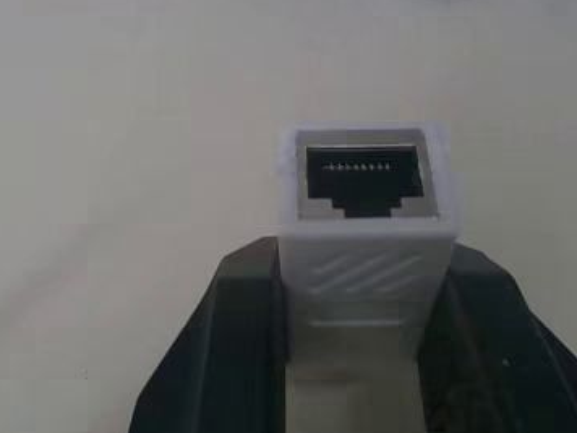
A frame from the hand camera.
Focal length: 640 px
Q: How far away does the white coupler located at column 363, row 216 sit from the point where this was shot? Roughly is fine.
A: About 7 centimeters.
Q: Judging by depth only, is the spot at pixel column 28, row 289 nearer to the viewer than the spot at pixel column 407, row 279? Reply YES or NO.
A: NO.
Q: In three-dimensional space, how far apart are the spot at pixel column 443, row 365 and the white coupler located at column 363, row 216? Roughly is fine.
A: About 2 centimeters.
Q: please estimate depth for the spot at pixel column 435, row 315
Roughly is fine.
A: About 8 centimeters.
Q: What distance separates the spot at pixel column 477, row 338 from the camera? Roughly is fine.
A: About 7 centimeters.
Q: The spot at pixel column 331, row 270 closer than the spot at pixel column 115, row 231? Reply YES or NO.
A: YES.
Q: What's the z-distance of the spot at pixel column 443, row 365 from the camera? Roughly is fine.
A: About 8 centimeters.
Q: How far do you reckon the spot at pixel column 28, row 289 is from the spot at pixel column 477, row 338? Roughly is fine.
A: About 8 centimeters.
